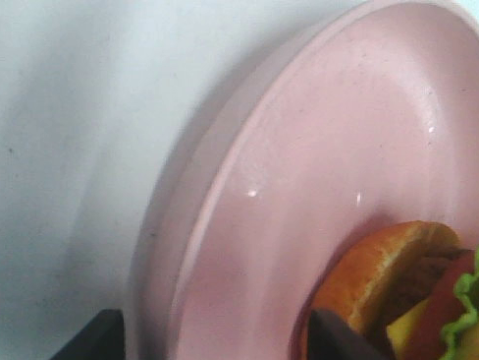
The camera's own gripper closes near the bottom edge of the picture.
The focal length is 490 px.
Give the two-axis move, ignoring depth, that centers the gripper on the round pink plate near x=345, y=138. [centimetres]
5.1 centimetres right / 3.3 centimetres up.
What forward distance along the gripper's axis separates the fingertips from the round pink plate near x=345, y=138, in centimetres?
8.6 centimetres.
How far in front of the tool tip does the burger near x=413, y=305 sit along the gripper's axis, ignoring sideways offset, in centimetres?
3.9 centimetres.
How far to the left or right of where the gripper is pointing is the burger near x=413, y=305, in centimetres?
6.6 centimetres right.
